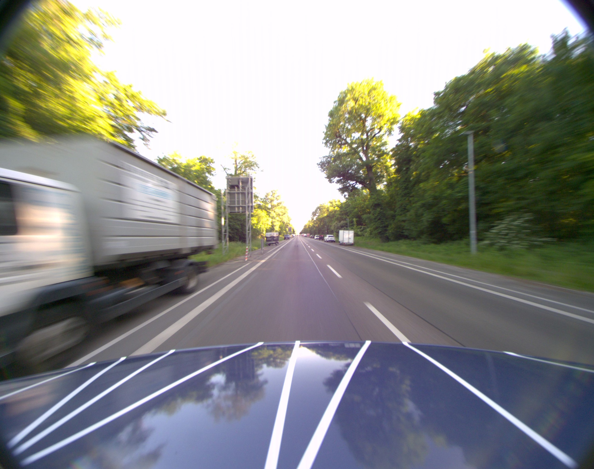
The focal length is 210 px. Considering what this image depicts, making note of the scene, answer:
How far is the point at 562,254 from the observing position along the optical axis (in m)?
10.6

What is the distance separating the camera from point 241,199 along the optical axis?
16567mm

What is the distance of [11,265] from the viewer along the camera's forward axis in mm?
2229

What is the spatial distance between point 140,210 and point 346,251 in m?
17.6

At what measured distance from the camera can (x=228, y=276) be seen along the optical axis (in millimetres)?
8937

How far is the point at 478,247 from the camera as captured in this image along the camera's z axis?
584 inches

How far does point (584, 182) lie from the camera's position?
1056 cm

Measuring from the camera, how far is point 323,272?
9080 mm

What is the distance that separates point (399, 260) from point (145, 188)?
1395 cm

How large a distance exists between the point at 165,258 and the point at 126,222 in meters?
1.34

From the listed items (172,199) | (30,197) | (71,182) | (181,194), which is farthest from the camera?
(181,194)

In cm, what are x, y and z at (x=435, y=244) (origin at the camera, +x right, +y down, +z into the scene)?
(1449, 84, 2204)

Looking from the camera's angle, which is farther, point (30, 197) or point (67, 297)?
point (67, 297)

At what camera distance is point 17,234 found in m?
2.46

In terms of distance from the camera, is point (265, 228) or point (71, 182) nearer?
point (71, 182)

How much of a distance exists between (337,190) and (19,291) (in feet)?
109

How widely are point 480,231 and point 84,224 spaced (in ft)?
69.1

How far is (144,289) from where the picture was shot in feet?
14.6

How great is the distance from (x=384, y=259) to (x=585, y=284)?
8428 millimetres

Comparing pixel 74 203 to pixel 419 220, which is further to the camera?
pixel 419 220

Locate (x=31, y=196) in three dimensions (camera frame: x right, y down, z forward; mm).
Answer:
(-3195, -488, 2495)

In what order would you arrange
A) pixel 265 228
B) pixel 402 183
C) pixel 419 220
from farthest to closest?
pixel 265 228 → pixel 402 183 → pixel 419 220

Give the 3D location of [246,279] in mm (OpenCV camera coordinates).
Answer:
(-2030, 1669, 8198)
